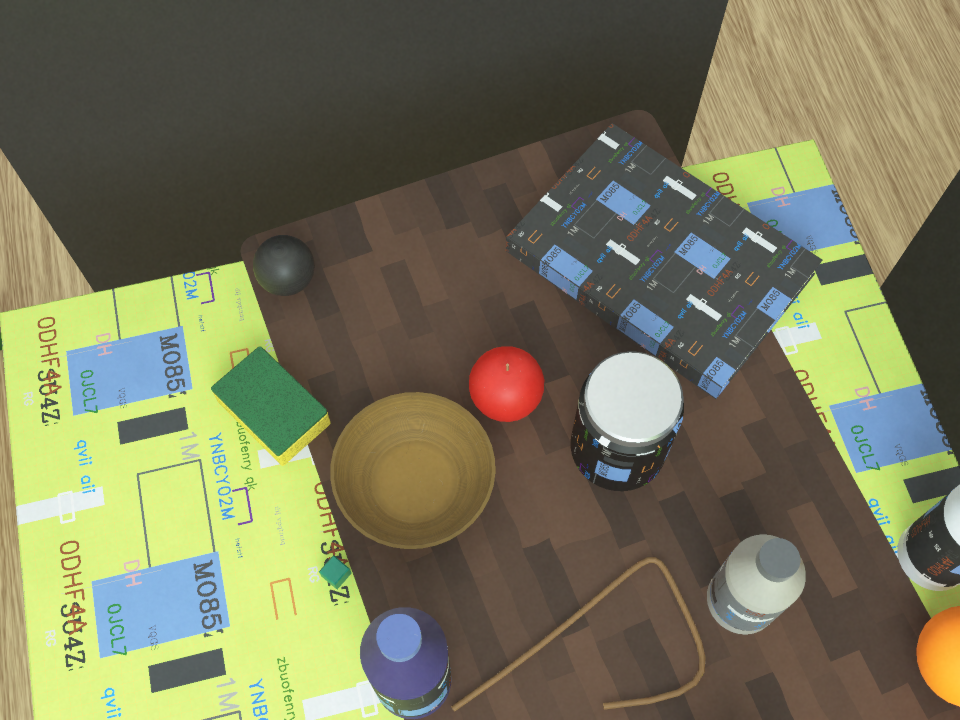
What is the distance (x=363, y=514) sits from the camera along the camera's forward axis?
0.98m

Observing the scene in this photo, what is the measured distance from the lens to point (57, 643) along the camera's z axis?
951 mm

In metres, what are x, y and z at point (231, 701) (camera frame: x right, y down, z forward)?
(-0.202, 0.277, 0.932)

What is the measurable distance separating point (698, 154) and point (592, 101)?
66.7 centimetres

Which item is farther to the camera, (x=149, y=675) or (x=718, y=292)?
(x=718, y=292)

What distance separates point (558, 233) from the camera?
1.08m

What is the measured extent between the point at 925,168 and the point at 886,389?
114.7 cm

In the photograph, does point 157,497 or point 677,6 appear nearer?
point 157,497

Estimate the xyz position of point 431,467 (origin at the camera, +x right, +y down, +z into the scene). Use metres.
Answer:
(-0.043, 0.095, 1.010)

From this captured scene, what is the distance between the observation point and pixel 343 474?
0.98m

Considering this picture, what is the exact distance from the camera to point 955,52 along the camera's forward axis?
215.4 centimetres

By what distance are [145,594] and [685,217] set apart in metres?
0.59

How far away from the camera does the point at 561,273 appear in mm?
1064

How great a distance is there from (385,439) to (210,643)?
0.23 meters

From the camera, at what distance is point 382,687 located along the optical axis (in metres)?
0.81

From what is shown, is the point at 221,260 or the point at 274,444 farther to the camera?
the point at 221,260

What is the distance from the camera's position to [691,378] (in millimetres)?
1042
